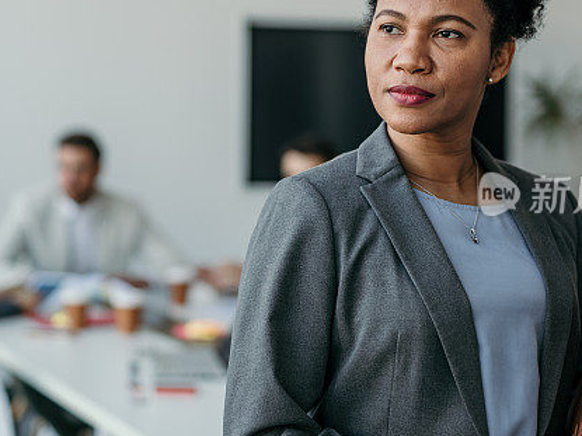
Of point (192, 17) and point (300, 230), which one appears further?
point (192, 17)

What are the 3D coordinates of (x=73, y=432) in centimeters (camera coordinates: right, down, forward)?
(-75, 74, 340)

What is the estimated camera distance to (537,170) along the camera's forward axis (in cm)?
589

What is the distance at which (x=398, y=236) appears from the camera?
1.06 meters

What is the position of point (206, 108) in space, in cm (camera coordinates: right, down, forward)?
(-46, -60, 547)

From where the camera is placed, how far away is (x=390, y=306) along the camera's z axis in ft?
3.40

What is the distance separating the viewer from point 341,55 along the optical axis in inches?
223

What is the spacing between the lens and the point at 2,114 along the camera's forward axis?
5.16m

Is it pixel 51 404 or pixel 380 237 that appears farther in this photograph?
pixel 51 404

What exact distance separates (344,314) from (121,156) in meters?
4.43

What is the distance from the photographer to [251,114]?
5532mm

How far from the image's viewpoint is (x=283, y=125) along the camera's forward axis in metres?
5.59

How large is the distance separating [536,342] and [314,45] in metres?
4.63

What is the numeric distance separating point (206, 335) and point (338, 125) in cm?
282

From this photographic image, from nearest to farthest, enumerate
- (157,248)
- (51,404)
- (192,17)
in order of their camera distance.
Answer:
(51,404)
(157,248)
(192,17)

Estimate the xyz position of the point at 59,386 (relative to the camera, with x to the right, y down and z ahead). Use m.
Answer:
(-0.60, 0.44, 2.56)

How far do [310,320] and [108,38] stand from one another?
4.49m

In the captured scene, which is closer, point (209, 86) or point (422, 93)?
point (422, 93)

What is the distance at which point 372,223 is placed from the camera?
1065mm

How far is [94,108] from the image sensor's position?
5295 mm

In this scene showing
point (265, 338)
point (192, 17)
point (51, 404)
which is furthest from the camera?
point (192, 17)

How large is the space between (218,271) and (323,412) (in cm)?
280

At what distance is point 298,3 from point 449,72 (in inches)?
182
